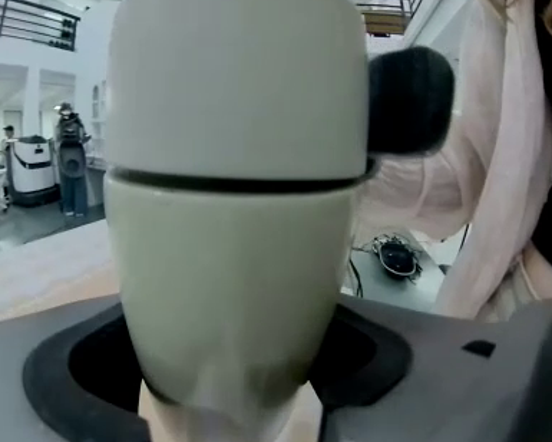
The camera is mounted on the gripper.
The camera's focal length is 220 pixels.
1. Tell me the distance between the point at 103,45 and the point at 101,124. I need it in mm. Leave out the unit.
1423
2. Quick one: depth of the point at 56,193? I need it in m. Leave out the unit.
2.224
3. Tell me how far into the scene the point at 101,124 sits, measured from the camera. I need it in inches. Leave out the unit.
87.5
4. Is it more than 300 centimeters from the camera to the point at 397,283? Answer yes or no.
no
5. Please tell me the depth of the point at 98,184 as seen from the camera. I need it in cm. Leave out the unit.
234.5
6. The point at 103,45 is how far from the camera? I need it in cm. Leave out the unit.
199.4
